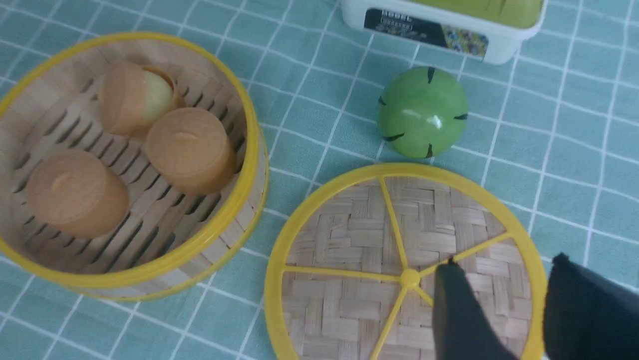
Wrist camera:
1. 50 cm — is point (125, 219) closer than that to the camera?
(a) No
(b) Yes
b
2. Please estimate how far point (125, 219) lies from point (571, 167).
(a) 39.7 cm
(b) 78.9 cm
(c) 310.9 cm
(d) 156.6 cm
a
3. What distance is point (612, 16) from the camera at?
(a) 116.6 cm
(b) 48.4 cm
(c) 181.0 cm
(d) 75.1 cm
b
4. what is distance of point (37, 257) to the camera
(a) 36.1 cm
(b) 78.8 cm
a
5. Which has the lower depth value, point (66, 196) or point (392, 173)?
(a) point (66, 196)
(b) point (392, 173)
a
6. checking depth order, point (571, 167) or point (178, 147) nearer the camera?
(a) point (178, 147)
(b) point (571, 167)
a
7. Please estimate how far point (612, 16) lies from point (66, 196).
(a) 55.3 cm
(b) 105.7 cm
a
